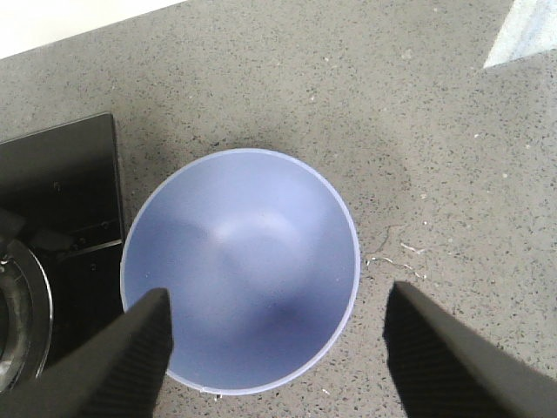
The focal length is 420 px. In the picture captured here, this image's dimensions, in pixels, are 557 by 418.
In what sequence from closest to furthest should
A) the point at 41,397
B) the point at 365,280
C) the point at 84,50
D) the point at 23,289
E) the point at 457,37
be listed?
the point at 41,397
the point at 365,280
the point at 23,289
the point at 457,37
the point at 84,50

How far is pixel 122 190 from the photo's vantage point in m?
0.38

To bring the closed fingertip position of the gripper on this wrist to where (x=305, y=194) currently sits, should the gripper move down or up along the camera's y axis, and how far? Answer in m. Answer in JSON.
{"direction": "up", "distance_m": 0.036}

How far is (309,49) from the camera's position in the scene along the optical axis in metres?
0.40

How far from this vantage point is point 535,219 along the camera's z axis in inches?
12.34

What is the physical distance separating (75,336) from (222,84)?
0.811 feet

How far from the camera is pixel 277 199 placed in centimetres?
32.0

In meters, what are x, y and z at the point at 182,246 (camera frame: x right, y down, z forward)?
(-0.072, 0.033, 0.310)

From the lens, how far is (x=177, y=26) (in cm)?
43.0

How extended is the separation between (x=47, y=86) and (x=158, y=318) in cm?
41.3

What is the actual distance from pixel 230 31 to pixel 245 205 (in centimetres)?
19.3

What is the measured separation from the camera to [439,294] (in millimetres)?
305

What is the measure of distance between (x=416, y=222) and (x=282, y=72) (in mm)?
182

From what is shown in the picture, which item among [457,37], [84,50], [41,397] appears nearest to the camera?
[41,397]

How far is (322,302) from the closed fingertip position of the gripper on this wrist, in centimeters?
18.2

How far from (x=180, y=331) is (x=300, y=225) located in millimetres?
114

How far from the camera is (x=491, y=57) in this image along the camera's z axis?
36.5cm

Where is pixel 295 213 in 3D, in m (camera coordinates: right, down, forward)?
(0.010, 0.010, 0.321)

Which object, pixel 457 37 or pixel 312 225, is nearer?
pixel 312 225

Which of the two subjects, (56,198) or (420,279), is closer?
(420,279)

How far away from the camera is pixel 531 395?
65 millimetres

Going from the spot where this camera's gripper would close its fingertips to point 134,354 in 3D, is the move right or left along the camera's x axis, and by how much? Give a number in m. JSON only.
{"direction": "left", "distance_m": 0.030}

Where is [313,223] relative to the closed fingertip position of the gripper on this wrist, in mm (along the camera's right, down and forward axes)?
(23, -15, 194)

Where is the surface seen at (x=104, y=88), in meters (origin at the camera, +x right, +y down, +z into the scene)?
(-0.173, -0.109, 0.418)

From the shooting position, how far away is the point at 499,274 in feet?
1.00

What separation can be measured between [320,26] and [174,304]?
0.28 metres
